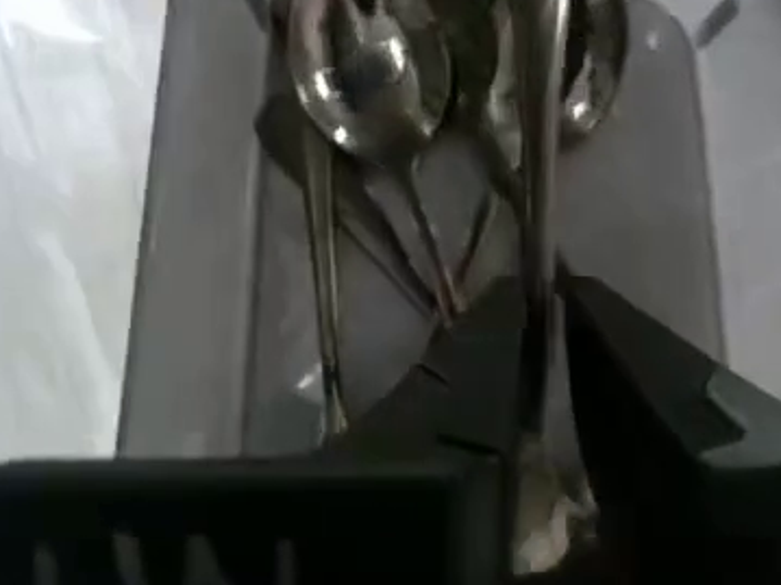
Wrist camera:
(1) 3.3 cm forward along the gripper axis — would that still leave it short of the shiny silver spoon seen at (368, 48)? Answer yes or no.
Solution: Yes
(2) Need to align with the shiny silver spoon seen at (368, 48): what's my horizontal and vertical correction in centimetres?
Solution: left: 3.9; up: 3.0
